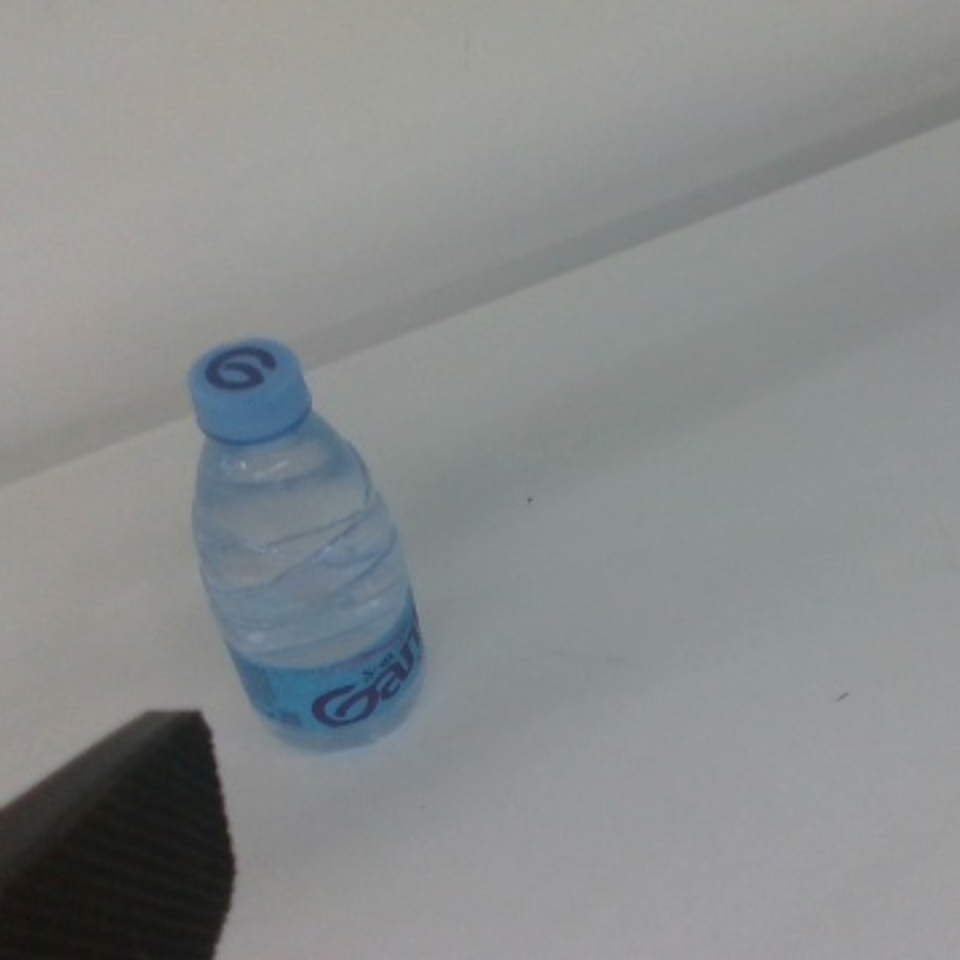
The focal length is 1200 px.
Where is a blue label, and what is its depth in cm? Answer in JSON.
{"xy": [310, 697], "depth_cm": 42.4}
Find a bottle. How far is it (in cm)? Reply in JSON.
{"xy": [305, 574], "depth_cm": 38.6}
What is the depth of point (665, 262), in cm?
66.6
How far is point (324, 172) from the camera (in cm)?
60.5
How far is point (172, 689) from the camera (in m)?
0.481
